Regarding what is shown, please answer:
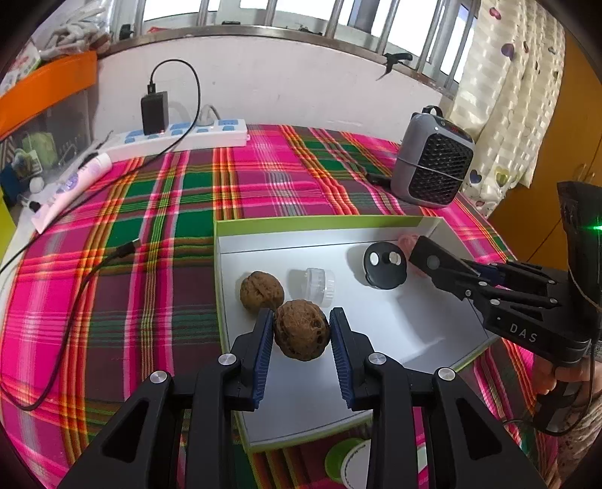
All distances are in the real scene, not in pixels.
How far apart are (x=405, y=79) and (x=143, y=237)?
26.09 inches

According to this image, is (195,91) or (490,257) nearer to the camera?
(490,257)

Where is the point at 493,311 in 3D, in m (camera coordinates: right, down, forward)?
(0.116, 0.034, 0.102)

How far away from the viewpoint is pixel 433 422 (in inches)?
2.02

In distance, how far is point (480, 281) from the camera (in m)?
0.132

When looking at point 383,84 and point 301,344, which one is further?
point 383,84

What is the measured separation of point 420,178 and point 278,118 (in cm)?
35.6

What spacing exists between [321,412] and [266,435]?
0.037m

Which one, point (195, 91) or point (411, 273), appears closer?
point (411, 273)

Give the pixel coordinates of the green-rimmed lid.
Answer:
[347,460]

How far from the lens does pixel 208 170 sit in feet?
0.858

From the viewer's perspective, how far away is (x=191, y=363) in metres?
0.122

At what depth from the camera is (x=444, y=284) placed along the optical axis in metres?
0.165

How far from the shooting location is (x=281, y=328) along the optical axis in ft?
0.350

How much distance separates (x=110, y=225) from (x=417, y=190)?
36.8 centimetres

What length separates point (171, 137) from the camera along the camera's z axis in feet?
0.891

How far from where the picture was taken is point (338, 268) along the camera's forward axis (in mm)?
195

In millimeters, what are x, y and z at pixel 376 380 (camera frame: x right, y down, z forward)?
(27, 44, 70)
